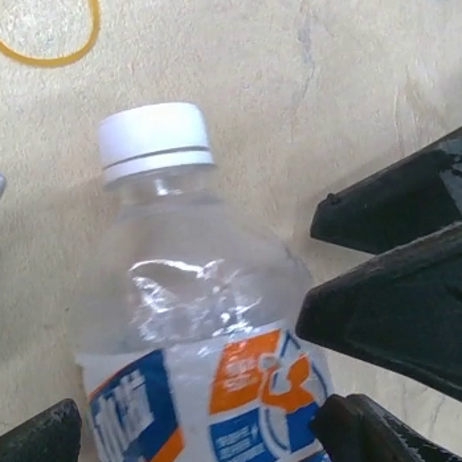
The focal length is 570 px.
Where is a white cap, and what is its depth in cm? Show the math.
Location: (152, 135)
Edge pixels: (99, 150), (206, 129)
Size in pixels = √((206 - 99)² + (150 - 129)²) = 109 px
True size ≈ 2.8 cm
Depth = focal length · true size / size in pixels = 570 · 2.8 / 109 = 14.6 cm
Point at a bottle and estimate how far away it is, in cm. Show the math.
Location: (207, 383)
Edge pixels: (88, 392), (319, 352)
Size in pixels = √((319 - 88)² + (392 - 352)²) = 234 px
True size ≈ 6.0 cm
Depth = focal length · true size / size in pixels = 570 · 6.0 / 234 = 14.6 cm
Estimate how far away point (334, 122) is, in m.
0.235
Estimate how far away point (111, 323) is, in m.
0.138
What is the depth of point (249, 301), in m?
0.139
